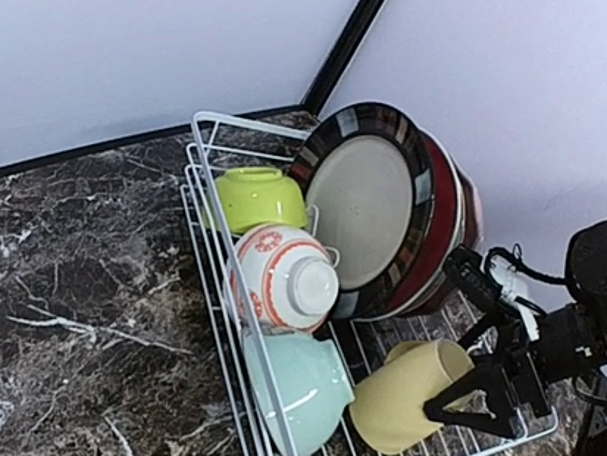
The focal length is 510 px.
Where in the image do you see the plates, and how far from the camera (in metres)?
[372,211], 0.485 metres

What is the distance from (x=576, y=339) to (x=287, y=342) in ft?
0.736

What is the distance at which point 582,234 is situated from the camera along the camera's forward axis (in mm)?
318

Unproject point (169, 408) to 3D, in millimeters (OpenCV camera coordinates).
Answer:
(-111, 152, 396)

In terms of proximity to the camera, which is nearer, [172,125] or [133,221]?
[133,221]

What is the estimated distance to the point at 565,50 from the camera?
2.267 ft

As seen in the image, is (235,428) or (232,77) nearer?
(235,428)

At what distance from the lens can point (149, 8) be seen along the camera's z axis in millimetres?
523

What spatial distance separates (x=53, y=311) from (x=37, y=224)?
107mm

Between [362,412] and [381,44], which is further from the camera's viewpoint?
[381,44]

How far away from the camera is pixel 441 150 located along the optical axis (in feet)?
1.490

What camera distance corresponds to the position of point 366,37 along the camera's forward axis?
0.891m

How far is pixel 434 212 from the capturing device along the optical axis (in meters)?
0.429

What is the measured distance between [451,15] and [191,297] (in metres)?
0.637

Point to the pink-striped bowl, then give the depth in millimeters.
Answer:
(290, 280), 415 millimeters

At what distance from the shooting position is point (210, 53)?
2.199 ft

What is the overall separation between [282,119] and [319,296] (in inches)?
19.24

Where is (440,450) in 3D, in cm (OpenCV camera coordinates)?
(15.1, 23.5, 49.2)

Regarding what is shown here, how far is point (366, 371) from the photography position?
20.77 inches
